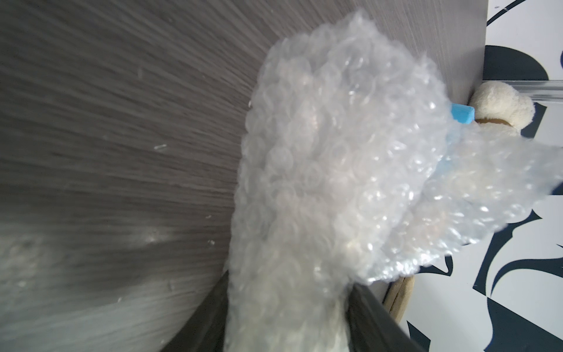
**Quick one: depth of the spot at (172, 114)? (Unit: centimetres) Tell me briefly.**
Roughly 7.2 centimetres from the viewpoint.

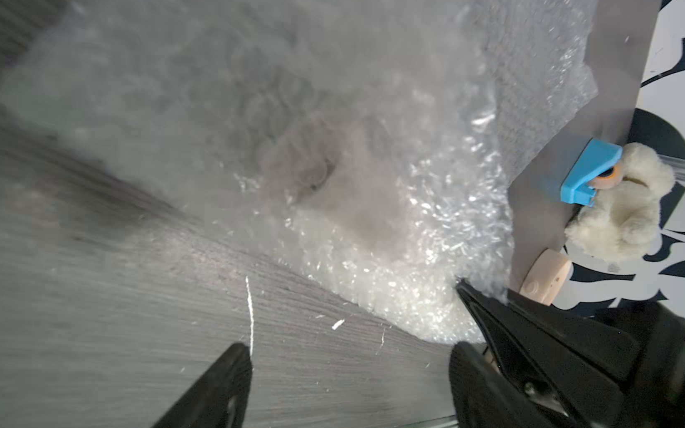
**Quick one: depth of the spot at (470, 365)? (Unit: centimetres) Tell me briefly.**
Roughly 8.8 centimetres from the viewpoint.

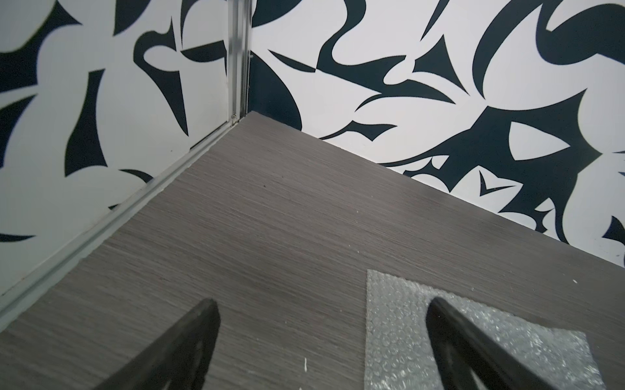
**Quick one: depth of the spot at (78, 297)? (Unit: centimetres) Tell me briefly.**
Roughly 20.2 centimetres from the viewpoint.

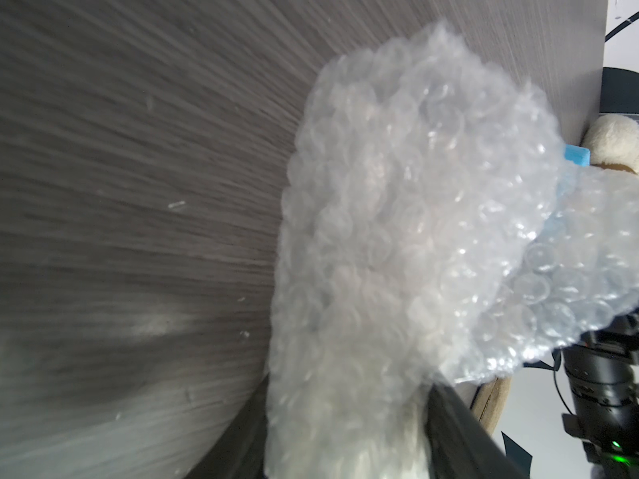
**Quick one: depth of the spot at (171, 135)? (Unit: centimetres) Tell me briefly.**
Roughly 6.9 centimetres from the viewpoint.

